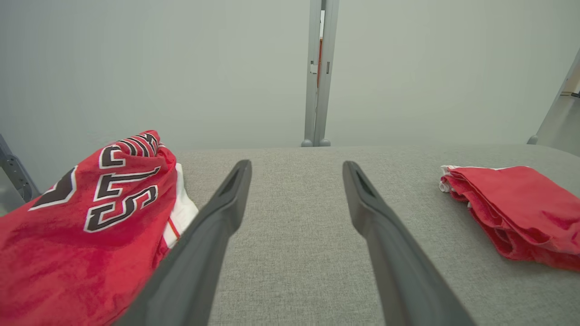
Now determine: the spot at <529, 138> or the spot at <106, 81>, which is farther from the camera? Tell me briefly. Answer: The spot at <529, 138> is deeper.
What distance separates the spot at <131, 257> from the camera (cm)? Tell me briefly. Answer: I'd say 20.1 cm.
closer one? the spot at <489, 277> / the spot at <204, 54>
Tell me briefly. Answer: The spot at <489, 277> is closer.
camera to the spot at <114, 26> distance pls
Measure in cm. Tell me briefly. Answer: It's roughly 56.6 cm from the lens.
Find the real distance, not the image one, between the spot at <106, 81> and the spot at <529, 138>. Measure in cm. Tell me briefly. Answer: Somewhere around 159.7 cm.
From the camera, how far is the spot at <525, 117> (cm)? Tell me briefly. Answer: About 84.8 cm from the camera.
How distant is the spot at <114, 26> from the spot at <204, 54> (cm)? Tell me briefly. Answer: Looks like 23.8 cm.
